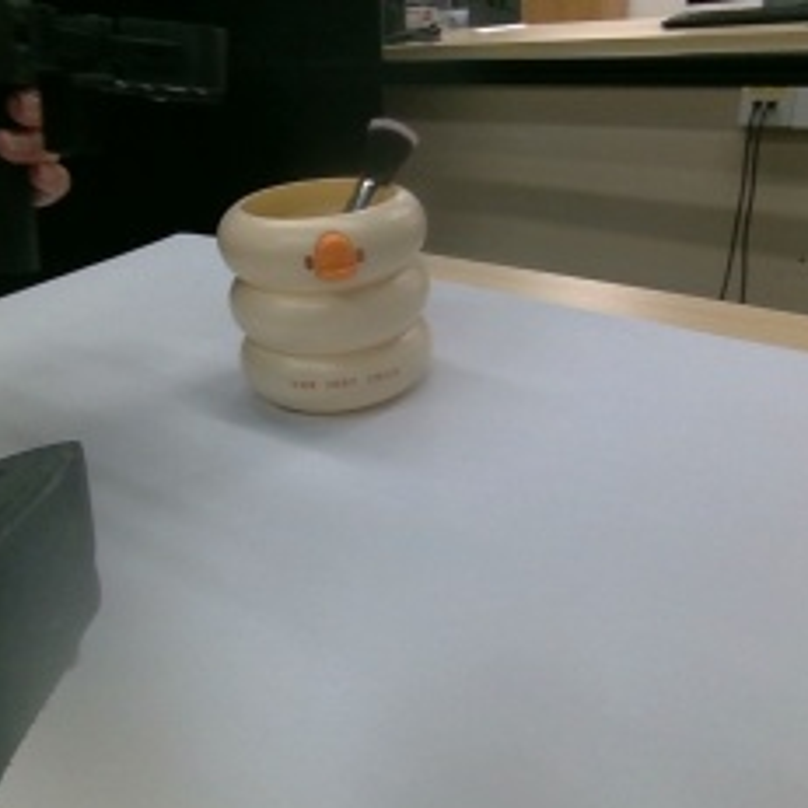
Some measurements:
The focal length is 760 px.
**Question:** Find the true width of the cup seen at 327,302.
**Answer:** 96 millimetres

